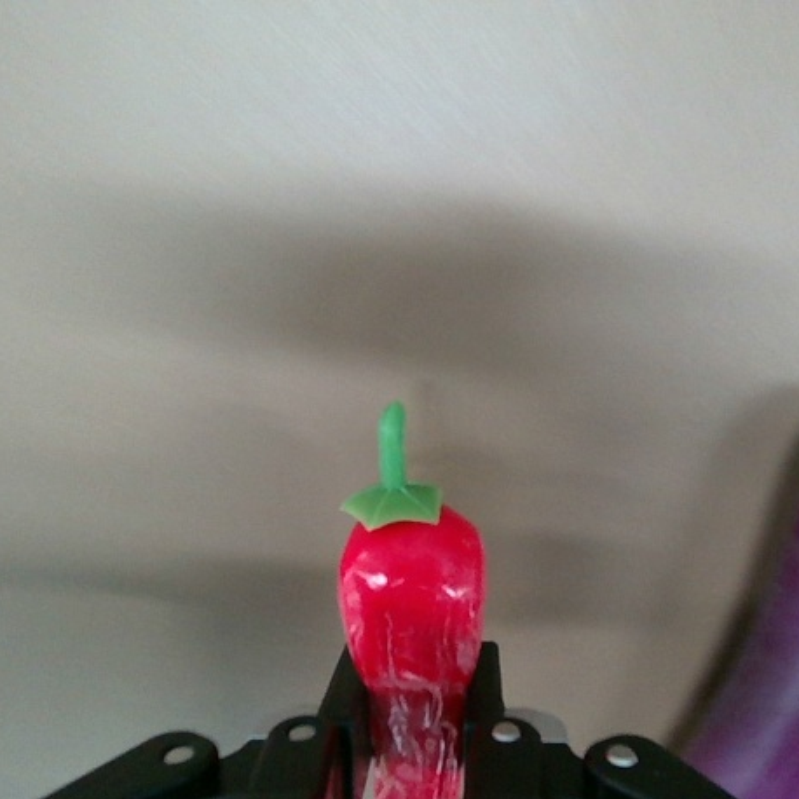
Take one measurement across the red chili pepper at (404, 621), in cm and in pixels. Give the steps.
Physical span ≈ 2.8 cm
Edge pixels: (342, 621), (484, 621)
Span in pixels = 484 - 342 = 142 px
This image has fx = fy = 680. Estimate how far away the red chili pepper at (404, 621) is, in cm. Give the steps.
Distance from the camera = focal length × physical span / span in pixels = 680 × 2.8 / 142 = 13.4 cm
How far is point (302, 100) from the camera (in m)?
0.15
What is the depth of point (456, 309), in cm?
16.6
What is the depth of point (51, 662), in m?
0.20
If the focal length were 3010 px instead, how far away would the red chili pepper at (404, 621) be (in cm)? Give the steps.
Distance from the camera = focal length × physical span / span in pixels = 3010 × 2.8 / 142 = 59.4 cm
